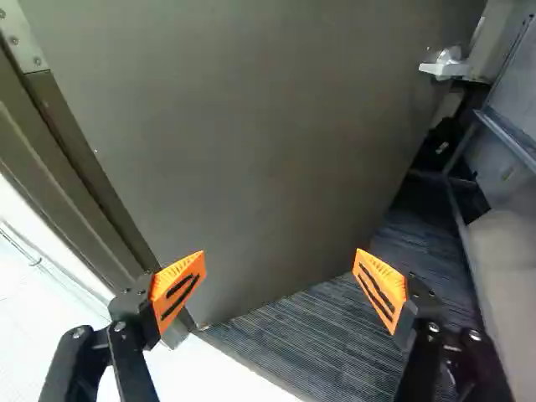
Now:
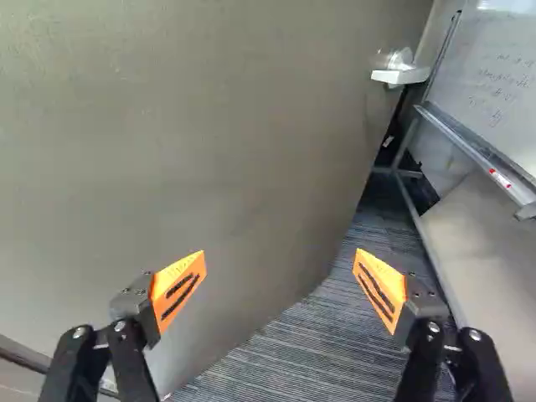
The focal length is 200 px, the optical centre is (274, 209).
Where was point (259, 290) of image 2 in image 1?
[295, 250]
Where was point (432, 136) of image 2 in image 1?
[493, 145]
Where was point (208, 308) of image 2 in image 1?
[255, 251]
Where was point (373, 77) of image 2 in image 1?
[420, 69]
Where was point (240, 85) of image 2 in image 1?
[315, 67]
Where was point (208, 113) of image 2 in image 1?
[290, 86]
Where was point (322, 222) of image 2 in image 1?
[360, 200]
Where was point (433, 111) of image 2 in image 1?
[493, 117]
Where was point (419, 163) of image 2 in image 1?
[474, 173]
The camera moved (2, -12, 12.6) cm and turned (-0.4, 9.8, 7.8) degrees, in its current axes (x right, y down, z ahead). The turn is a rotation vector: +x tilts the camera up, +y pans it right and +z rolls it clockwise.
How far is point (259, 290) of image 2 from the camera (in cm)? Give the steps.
Match in image 1: (295, 250)
Lens distortion: small
With the camera's turn undone = (295, 250) rotated by (0.4, -9.8, -7.8) degrees = (266, 247)
Parallax in y = 247 - 290 = -43 px
Pixels from centre = 247 - 209 = 38 px
Depth = (focal length * move down - pixels from centre * move ahead) / parallax = (200 * (-12) - 38 * 12.6) / (-43) = (-2400 - 478.8) / (-43) = -2878.8 / (-43) = 66.9 cm
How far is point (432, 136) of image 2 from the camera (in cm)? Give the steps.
Match in image 1: (493, 145)
Lens distortion: too large to triangulate
Depth ≈ 182.6 cm
